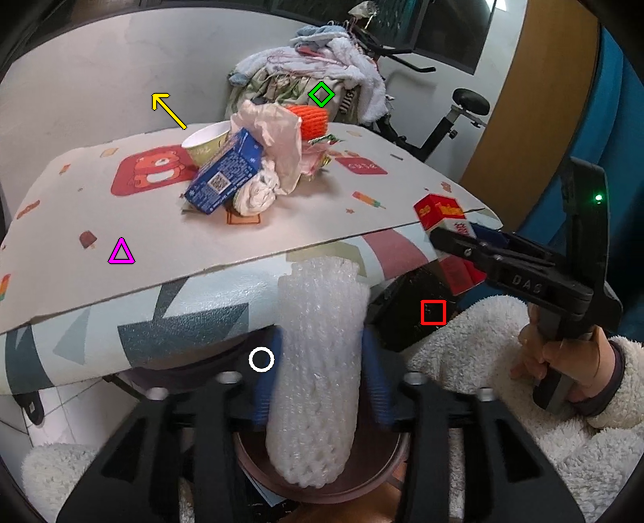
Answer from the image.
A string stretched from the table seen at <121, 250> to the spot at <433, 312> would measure 39.0 inches.
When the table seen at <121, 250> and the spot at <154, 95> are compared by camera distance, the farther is the spot at <154, 95>.
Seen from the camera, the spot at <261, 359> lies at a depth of 3.6 inches.
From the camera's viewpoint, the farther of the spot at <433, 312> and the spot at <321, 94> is the spot at <433, 312>.
